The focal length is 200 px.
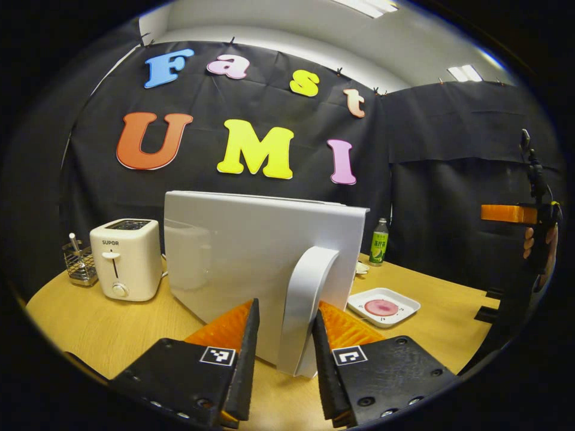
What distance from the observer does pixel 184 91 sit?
57.9cm

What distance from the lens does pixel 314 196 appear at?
88.9cm

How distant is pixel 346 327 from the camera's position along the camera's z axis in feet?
0.30

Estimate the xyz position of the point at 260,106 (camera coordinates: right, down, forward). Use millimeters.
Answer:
(-127, -585, 765)

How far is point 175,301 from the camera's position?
29.6cm

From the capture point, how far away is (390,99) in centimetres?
104.7

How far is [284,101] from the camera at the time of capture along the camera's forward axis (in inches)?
32.14

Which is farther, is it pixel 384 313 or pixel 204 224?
pixel 384 313

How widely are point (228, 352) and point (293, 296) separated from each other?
6.2 cm

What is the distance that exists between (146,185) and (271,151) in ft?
1.80

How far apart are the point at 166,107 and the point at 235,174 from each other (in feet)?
1.57

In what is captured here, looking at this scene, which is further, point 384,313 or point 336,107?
point 336,107

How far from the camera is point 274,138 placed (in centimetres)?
80.4

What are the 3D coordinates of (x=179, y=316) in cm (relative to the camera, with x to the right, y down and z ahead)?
(-19.1, 20.3, 25.3)

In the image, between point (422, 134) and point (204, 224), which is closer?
point (204, 224)

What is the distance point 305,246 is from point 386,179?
1155 mm

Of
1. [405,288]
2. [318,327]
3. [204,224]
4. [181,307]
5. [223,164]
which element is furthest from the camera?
[223,164]

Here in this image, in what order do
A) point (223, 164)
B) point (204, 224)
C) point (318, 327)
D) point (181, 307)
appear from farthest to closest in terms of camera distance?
point (223, 164) > point (181, 307) > point (204, 224) > point (318, 327)

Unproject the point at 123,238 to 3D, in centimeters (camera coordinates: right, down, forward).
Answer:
(-26.7, 4.1, 22.3)

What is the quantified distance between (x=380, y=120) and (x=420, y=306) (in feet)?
4.32

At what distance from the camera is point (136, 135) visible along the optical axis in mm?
509

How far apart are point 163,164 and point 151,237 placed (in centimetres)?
43.2

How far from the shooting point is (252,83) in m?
0.73
